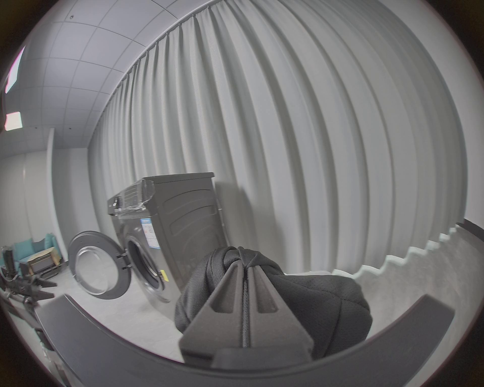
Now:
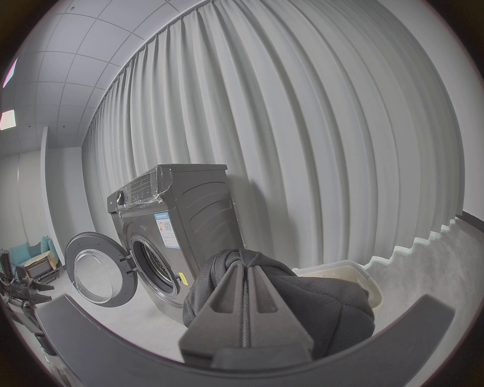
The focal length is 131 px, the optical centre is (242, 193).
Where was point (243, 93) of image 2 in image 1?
[232, 102]
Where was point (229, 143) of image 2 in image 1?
[218, 151]
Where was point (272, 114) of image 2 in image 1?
[260, 121]
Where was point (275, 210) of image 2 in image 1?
[261, 216]
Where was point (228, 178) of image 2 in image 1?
[216, 185]
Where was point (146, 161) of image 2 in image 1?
[145, 165]
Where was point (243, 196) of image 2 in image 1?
[232, 201]
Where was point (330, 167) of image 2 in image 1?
[316, 175]
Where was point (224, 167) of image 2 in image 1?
[211, 175]
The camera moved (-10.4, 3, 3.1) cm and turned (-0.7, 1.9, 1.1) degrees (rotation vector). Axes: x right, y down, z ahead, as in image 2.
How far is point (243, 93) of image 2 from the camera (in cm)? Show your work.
Same point in image 1: (232, 102)
Lens distortion: too large to triangulate
Depth ≈ 67.9 cm
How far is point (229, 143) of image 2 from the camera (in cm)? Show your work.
Same point in image 1: (218, 151)
Lens distortion: small
With the camera's turn undone = (218, 151) rotated by (0.7, -1.9, -1.1) degrees = (213, 149)
Parallax in x = 213 − 229 = -16 px
Pixels from centre = 213 − 242 = -29 px
Depth = (focal length × move right − pixels from centre × move ahead) / parallax = (131 × (-10.4) − (-29) × 3.1) / (-16) = (-1362.4 − (-89.9)) / (-16) = -1272.5 / (-16) = 79.5 cm
